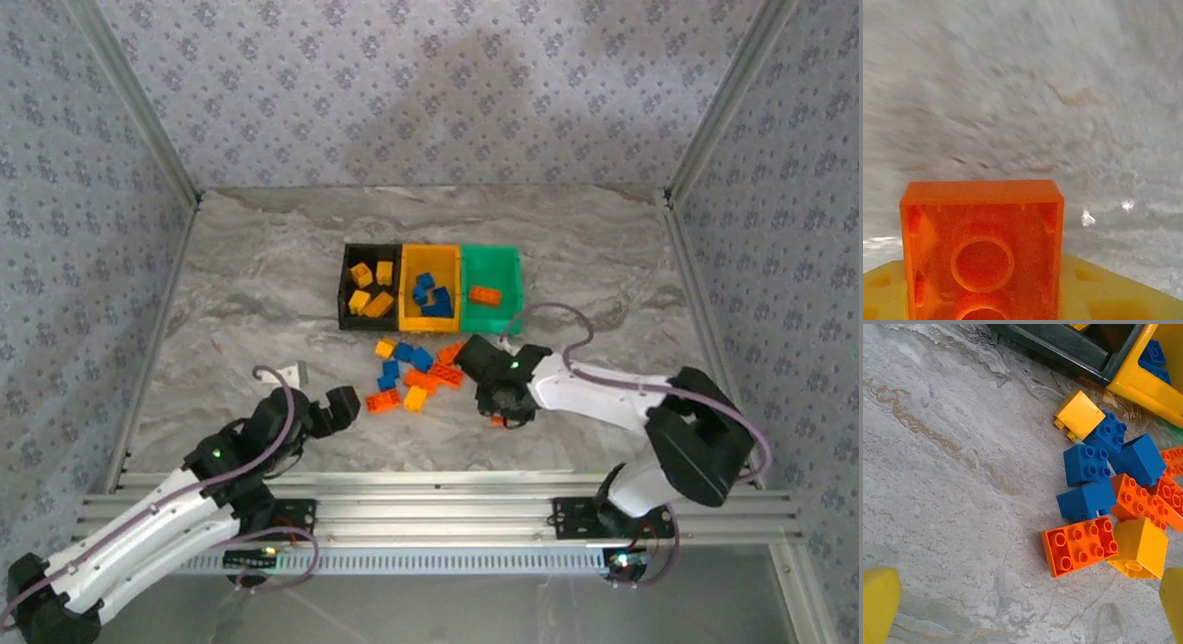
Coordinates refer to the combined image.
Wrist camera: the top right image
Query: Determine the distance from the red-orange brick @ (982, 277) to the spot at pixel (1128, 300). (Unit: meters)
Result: Approximately 0.029 m.
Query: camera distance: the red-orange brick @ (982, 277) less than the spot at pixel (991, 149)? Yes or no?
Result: yes
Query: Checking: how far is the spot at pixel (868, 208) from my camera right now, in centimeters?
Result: The camera is 11.2 cm from the spot at pixel (868, 208).
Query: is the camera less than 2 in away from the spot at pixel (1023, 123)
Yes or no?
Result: no
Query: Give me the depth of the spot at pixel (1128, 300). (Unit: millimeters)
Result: 76 mm from the camera.
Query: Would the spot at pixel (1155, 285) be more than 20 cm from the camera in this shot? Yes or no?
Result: no
